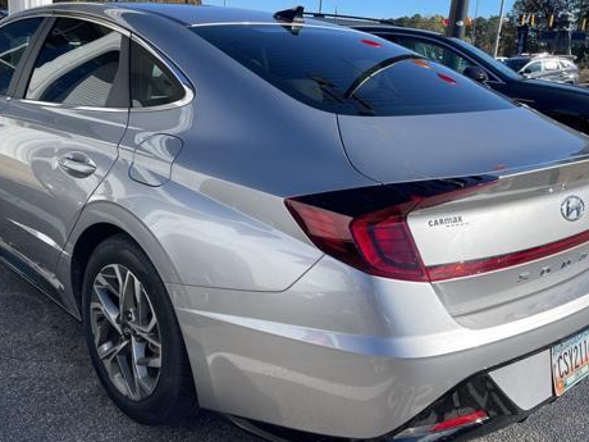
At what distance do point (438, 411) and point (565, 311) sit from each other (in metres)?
0.54

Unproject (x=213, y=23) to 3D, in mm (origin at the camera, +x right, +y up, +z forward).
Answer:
(-342, 828, 2687)

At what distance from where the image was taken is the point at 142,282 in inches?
87.0

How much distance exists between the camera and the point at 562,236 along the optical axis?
208 cm

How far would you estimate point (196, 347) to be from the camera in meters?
2.04

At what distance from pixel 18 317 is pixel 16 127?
1005mm

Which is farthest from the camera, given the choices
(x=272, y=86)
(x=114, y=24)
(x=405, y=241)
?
(x=114, y=24)

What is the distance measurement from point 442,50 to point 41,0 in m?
6.50

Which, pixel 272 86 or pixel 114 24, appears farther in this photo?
pixel 114 24

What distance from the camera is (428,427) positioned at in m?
1.84

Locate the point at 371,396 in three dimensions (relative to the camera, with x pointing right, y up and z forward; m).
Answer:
(0.20, -0.47, 1.73)

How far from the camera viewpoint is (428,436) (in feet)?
6.07

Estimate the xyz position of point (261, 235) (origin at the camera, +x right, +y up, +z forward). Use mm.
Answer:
(-94, -40, 1845)

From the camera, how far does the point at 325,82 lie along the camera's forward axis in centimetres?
236

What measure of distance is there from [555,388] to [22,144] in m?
2.37

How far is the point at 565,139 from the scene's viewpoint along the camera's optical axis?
2360mm

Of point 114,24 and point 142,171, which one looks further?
point 114,24

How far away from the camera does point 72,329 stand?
3183 mm

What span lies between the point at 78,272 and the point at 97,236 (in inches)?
9.7

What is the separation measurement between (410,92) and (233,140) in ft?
2.67

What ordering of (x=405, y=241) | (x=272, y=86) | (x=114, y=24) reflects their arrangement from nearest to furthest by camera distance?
(x=405, y=241) < (x=272, y=86) < (x=114, y=24)

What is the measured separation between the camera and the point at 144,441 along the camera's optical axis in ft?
7.72
